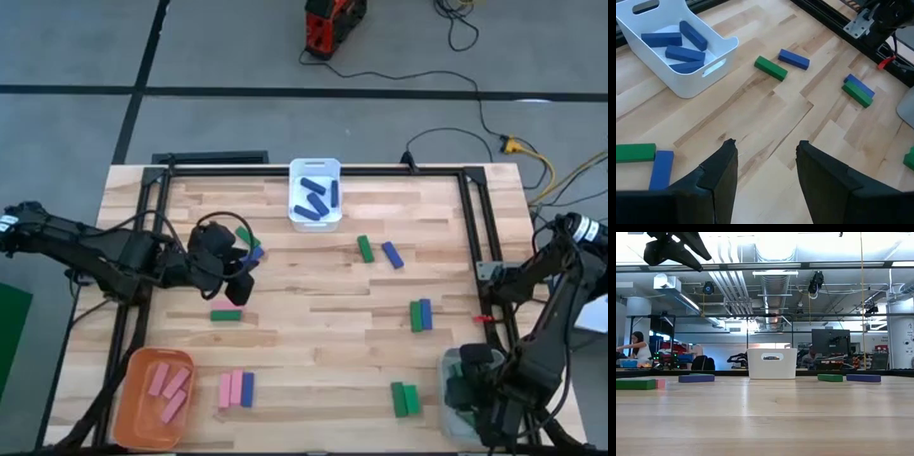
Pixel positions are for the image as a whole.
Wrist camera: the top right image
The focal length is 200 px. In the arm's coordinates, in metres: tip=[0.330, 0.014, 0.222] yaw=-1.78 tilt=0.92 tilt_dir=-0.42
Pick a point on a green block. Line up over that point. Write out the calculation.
Green block: pixel (626, 153)
Spot straight below the gripper: (716, 203)
Gap right in the picture ≈ -0.139 m
Gap up in the picture ≈ 0.062 m
Picture right, in the arm's axes = (cos(yaw), sin(yaw)) = (cos(-1.78), sin(-1.78)) = (-0.208, -0.978)
Picture up, in the arm's axes = (-sin(yaw), cos(yaw)) = (0.978, -0.208)
Move = gap right × picture right + gap up × picture up = -0.139 × (-0.208, -0.978) + 0.062 × (0.978, -0.208) = (0.090, 0.123) m
Target = tip + move = (0.330, 0.014) + (0.090, 0.123) = (0.420, 0.137) m
Length of the move = √(0.090² + 0.123²) = 0.152 m
Lined up already (within 0.02 m)? 0.152 ≥ 0.02, so no
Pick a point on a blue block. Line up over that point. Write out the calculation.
Blue block: pixel (661, 169)
Spot straight below the gripper: (716, 203)
Gap right in the picture ≈ -0.087 m
Gap up in the picture ≈ 0.042 m
Picture right, in the arm's axes = (cos(yaw), sin(yaw)) = (cos(-1.78), sin(-1.78)) = (-0.208, -0.978)
Picture up, in the arm's axes = (-sin(yaw), cos(yaw)) = (0.978, -0.208)
Move = gap right × picture right + gap up × picture up = -0.087 × (-0.208, -0.978) + 0.042 × (0.978, -0.208) = (0.059, 0.076) m
Target = tip + move = (0.330, 0.014) + (0.059, 0.076) = (0.389, 0.090) m
Length of the move = √(0.059² + 0.076²) = 0.096 m
Lined up already (within 0.02 m)? 0.096 ≥ 0.02, so no
